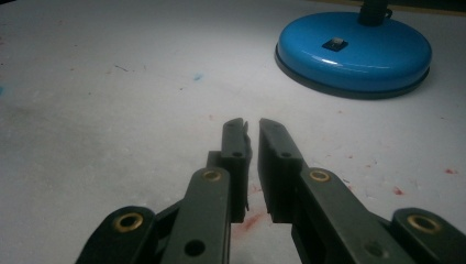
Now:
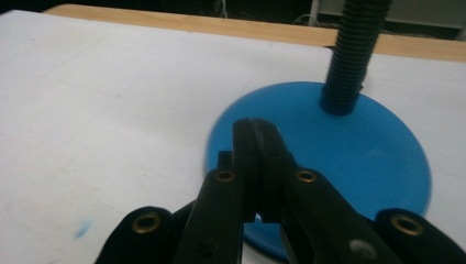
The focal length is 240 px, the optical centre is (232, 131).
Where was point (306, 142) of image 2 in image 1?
[348, 36]
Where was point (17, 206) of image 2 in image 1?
[148, 68]
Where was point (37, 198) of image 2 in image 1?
[161, 66]
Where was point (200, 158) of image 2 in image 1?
[269, 54]
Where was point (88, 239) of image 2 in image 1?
[202, 82]
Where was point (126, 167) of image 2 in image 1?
[218, 56]
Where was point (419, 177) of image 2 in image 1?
[423, 52]
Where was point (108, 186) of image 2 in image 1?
[207, 63]
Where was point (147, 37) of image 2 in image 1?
out of view
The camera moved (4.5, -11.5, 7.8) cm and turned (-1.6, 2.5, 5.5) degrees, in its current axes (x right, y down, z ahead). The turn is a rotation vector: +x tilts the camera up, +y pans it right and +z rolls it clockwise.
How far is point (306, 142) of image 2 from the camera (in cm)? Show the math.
Same point in image 1: (348, 36)
Lens distortion: small
With the camera's turn undone = (348, 36) rotated by (1.6, -2.5, -5.5) degrees = (327, 20)
Shift in y = 20 − 142 = -122 px
Pixels from centre = 20 − 131 = -111 px
Depth = (focal length × move down − pixels from centre × move ahead) ÷ shift = (240 × (-11.5) − (-111) × 7.8) ÷ (-122) = (-2760 − (-865.8)) ÷ (-122) = -1894.2 ÷ (-122) = 15.5 cm
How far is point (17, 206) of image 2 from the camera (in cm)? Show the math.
Same point in image 1: (148, 68)
Lens distortion: small
With the camera's turn undone = (148, 68) rotated by (1.6, -2.5, -5.5) degrees = (129, 69)
Shift in y = 69 − 206 = -137 px
Pixels from centre = 69 − 131 = -62 px
Depth = (focal length × move down − pixels from centre × move ahead) ÷ shift = (240 × (-11.5) − (-62) × 7.8) ÷ (-137) = (-2760 − (-483.6)) ÷ (-137) = -2276.4 ÷ (-137) = 16.6 cm
